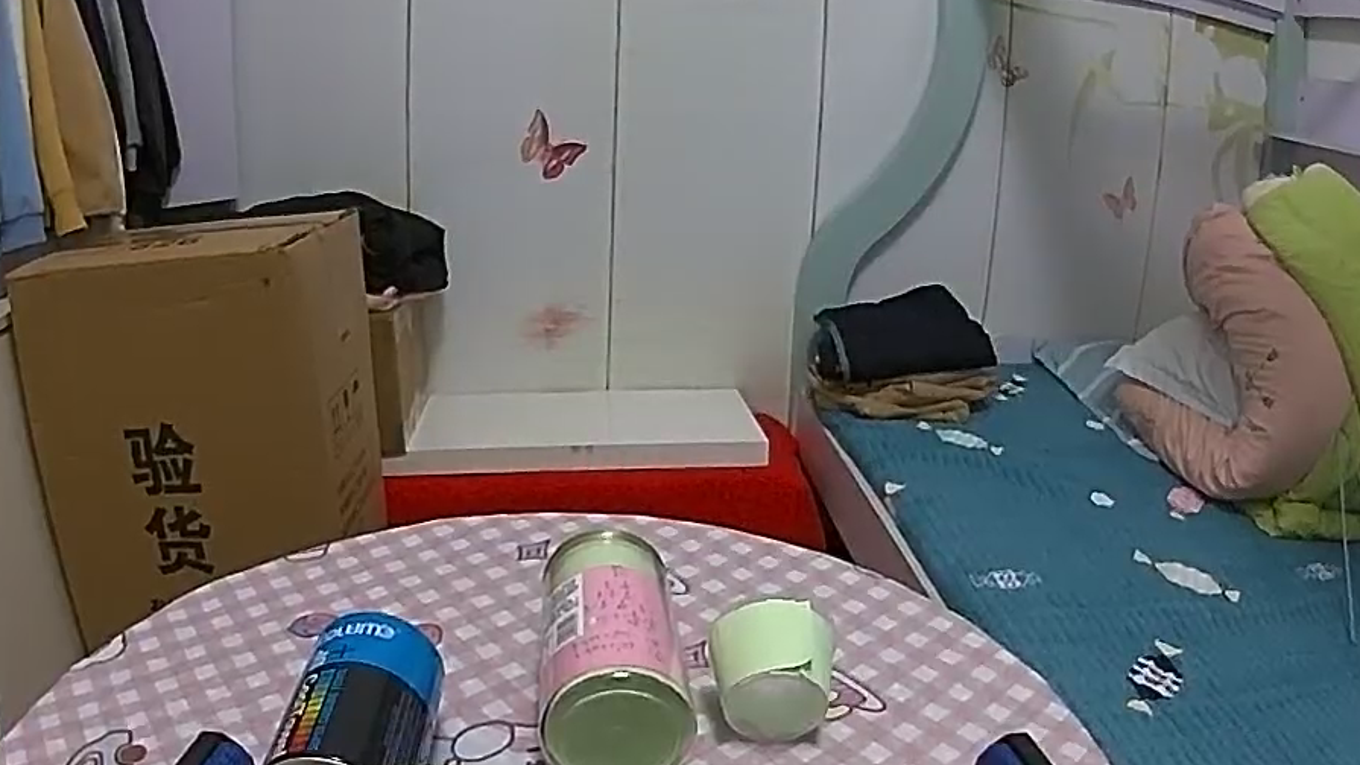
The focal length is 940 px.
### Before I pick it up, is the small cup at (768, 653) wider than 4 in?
No.

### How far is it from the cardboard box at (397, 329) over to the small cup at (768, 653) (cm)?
Roughly 127.7 cm.

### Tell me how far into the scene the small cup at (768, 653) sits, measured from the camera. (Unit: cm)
Roughly 42.3 cm.

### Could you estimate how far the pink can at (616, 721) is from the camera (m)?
Roughly 0.393 m.

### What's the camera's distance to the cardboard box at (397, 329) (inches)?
Roughly 61.8 in.

